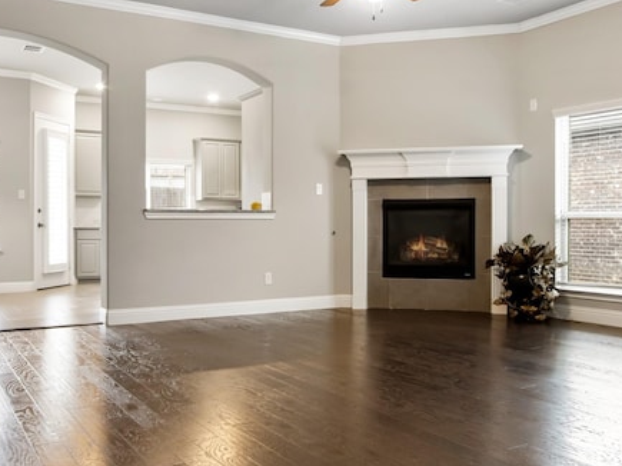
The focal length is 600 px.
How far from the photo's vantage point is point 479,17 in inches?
236

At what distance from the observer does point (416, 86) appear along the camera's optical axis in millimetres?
6431

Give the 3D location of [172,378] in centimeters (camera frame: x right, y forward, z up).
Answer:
(-82, 351, -85)

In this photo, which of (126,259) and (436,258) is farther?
(436,258)

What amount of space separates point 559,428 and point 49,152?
7717mm

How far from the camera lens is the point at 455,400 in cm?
314

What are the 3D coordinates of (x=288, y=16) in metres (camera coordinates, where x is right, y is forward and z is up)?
(-0.22, 5.79, 2.09)

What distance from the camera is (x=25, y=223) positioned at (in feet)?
26.4

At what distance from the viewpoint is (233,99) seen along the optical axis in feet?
31.5

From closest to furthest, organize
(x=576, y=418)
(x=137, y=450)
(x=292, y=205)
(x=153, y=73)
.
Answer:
(x=137, y=450) → (x=576, y=418) → (x=292, y=205) → (x=153, y=73)

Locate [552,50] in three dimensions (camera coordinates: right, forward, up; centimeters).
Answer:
(233, 595, 176)

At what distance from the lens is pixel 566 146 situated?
5916 mm

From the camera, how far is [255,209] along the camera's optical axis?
6329mm

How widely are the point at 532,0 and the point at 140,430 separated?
4992mm

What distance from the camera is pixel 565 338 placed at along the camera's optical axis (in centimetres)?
491

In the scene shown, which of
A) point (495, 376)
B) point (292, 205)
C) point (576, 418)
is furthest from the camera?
point (292, 205)

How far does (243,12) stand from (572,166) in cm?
345

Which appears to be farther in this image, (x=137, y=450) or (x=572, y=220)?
(x=572, y=220)

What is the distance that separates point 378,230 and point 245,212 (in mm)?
1477

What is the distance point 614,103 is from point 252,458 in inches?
185

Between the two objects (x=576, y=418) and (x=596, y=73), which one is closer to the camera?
(x=576, y=418)

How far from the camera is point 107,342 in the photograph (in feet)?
15.0

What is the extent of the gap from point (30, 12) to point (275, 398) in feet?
12.9
